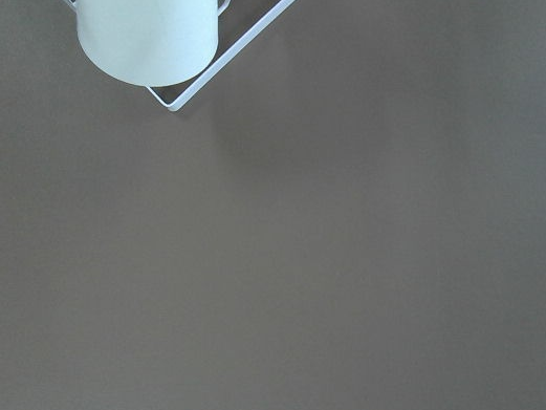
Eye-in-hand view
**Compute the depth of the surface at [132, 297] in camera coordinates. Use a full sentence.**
The surface at [132, 297] sits 0.357 metres from the camera.

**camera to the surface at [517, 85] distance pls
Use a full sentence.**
The surface at [517, 85] is at a depth of 0.353 metres.

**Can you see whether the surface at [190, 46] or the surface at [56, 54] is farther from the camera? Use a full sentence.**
Of the surface at [190, 46] and the surface at [56, 54], the one sitting further away is the surface at [56, 54].

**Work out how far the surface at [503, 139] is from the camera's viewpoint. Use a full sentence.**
The surface at [503, 139] sits 0.350 metres from the camera.

